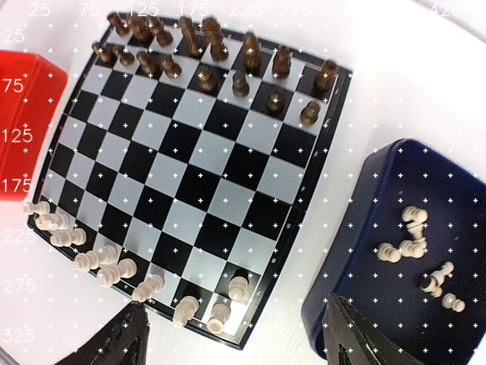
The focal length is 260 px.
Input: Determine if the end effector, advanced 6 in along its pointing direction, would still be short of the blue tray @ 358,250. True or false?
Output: False.
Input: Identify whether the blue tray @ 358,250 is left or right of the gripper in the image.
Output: Right.
